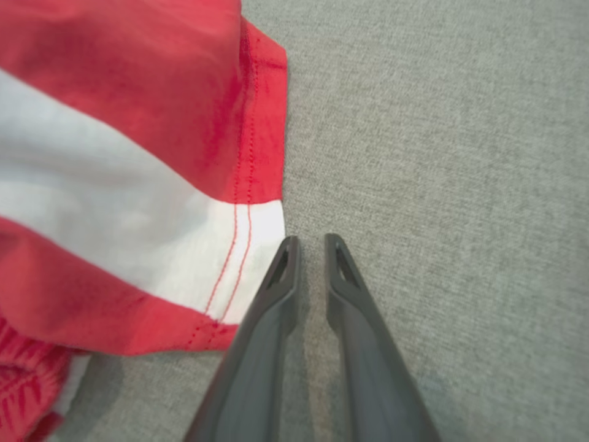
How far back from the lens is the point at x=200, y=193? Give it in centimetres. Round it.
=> About 10 centimetres.
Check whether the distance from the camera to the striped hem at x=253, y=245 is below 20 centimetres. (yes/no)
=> Yes.
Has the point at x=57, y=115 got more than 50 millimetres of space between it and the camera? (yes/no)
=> Yes.
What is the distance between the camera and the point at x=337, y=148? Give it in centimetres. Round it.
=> About 11 centimetres.
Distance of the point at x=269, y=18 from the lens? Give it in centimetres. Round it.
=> About 16 centimetres.
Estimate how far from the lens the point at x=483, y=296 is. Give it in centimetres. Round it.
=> About 9 centimetres.
